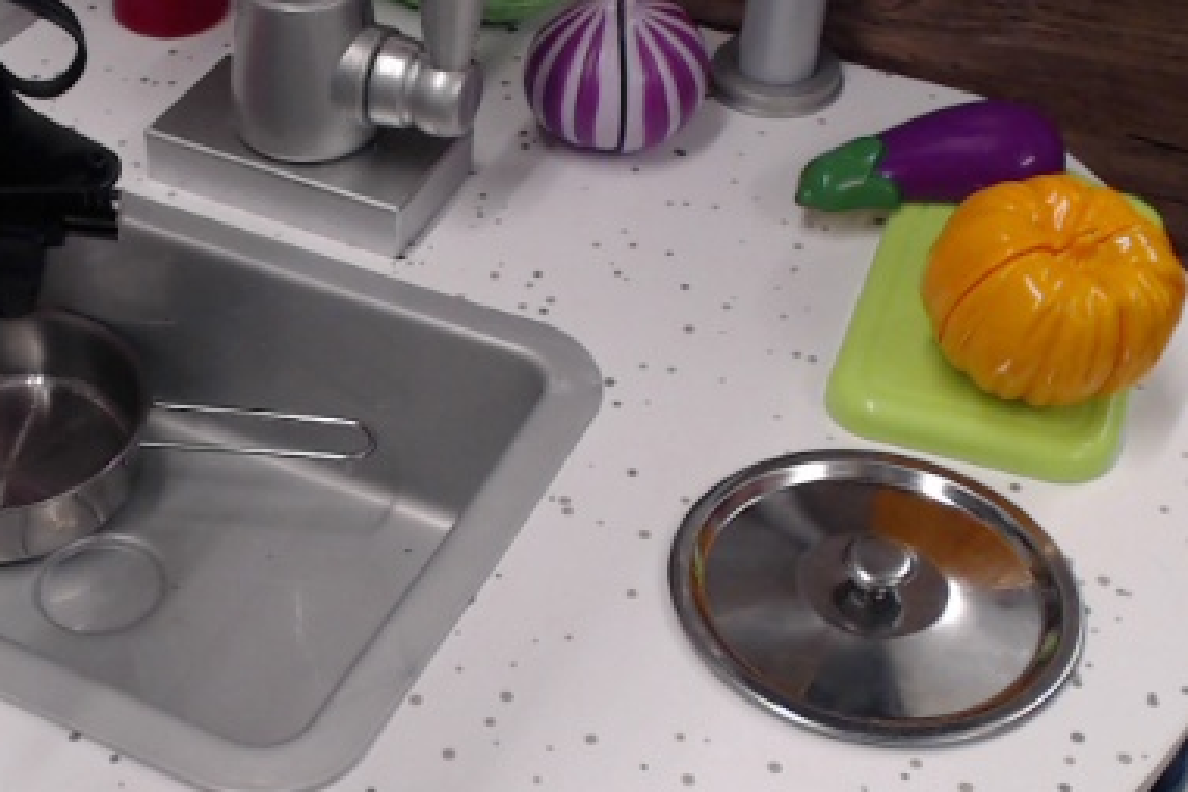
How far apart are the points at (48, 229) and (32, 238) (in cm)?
1.0
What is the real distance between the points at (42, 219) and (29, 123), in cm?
2.5
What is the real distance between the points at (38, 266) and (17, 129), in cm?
3.8
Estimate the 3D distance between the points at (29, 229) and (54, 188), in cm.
1.6
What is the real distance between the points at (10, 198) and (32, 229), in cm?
1.0
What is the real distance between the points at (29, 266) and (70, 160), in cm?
3.6
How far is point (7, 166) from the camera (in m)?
0.493
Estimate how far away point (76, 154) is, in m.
0.495
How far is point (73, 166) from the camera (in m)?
0.494
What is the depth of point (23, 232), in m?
0.503
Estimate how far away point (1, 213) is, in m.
0.508
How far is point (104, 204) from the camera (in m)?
0.507
